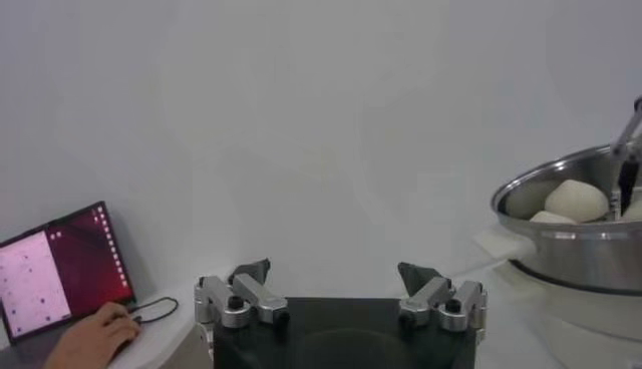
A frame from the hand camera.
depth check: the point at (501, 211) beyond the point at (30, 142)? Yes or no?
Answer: No
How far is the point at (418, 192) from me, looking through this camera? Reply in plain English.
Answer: It's roughly 28.4 inches from the lens.
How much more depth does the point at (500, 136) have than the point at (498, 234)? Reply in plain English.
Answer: 10.4 inches behind.
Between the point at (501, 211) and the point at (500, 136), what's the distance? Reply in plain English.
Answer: 11.7 inches
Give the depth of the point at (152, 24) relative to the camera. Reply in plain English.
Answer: Around 28.1 inches.
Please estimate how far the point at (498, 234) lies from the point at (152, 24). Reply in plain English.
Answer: Roughly 30.7 inches in a straight line.
